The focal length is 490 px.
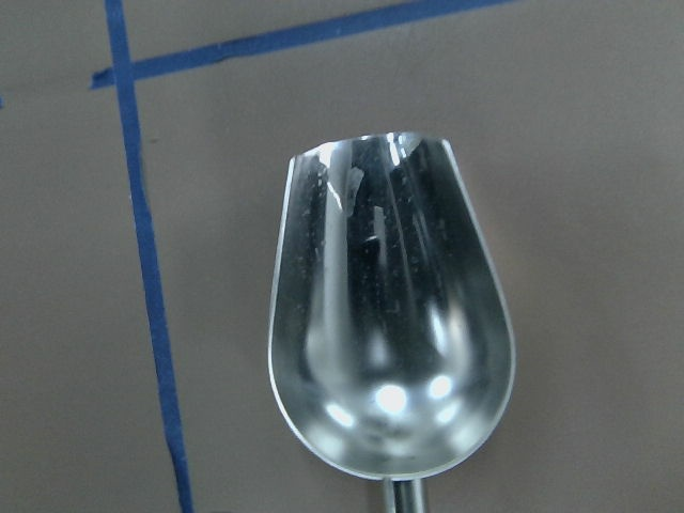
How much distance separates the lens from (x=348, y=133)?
24.2 cm

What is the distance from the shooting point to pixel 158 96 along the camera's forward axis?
254 mm

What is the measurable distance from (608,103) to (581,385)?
13.1 cm

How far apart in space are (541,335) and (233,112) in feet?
0.607

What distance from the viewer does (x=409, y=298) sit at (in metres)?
0.215

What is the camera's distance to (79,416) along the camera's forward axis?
0.261 m

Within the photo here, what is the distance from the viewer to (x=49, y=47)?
26.2cm

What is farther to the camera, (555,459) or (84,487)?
(84,487)

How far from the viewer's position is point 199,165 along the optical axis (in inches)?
9.91

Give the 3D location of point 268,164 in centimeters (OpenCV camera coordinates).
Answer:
(-3.7, -4.5, 24.7)

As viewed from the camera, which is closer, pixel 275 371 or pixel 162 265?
pixel 275 371

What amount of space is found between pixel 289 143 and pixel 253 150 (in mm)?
18

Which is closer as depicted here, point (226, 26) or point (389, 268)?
point (389, 268)

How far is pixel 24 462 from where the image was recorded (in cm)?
26.6

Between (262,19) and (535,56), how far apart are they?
0.134 m

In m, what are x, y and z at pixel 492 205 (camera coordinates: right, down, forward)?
(0.070, -0.023, 0.234)

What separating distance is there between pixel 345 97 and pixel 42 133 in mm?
163

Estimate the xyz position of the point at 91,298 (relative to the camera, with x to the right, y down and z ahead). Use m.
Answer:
(-0.133, 0.023, 0.260)

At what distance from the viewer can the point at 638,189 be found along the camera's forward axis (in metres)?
0.226

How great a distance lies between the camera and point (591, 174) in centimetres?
22.9

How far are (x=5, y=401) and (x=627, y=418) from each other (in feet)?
1.040
